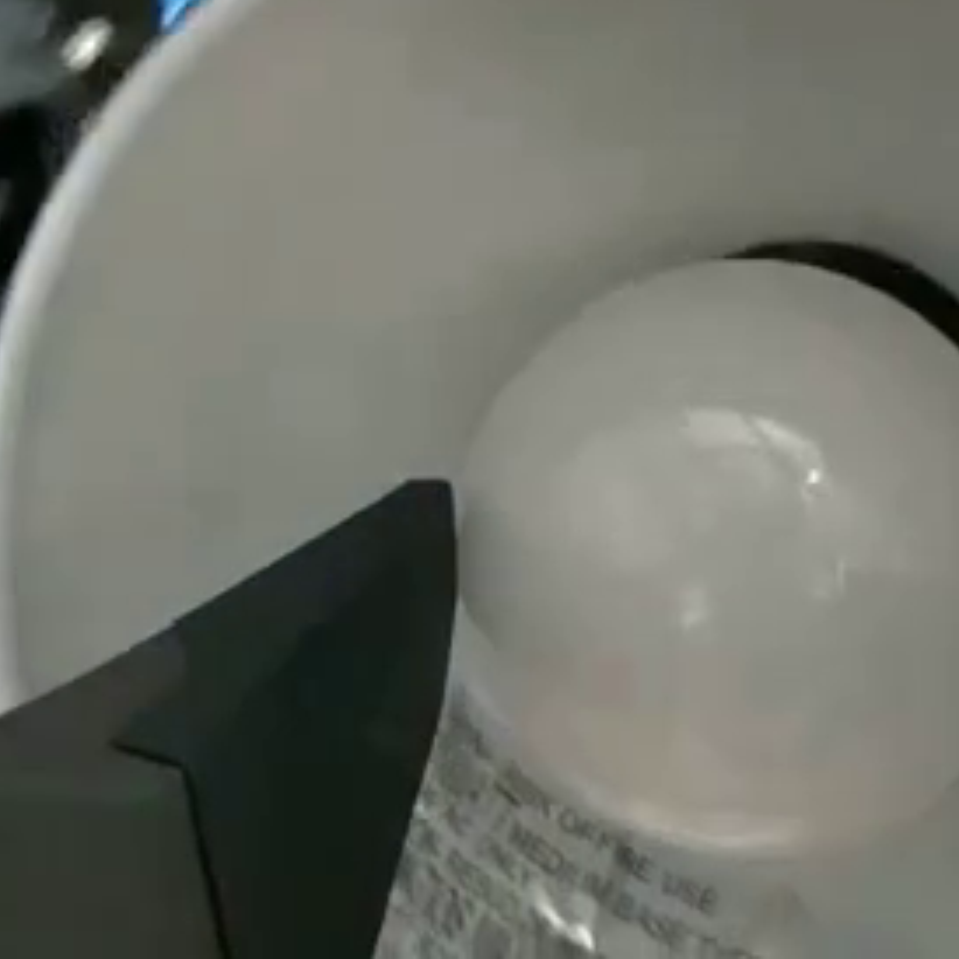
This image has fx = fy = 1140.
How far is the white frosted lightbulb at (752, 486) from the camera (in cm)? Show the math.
Physical size ≈ 5.6 cm
Edges: (752, 260), (752, 848)
Size in the image = 848 − 260 = 588 px
Distance = focal length × physical size ÷ size in the image = 1140 × 5.6 ÷ 588 = 10.9 cm
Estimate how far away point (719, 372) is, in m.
0.105
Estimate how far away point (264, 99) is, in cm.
9.9
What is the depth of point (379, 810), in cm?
8.5
